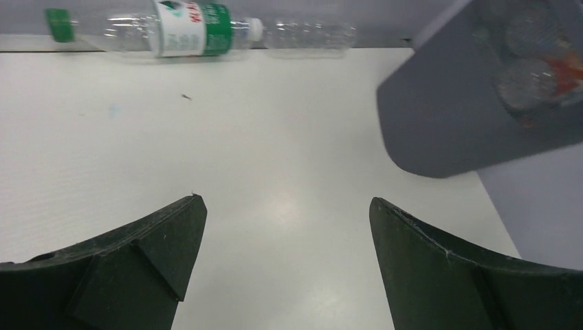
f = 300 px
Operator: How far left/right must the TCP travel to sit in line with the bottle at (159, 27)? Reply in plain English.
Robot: The off-center distance of the bottle at (159, 27) from the gripper centerline is 156 mm left.
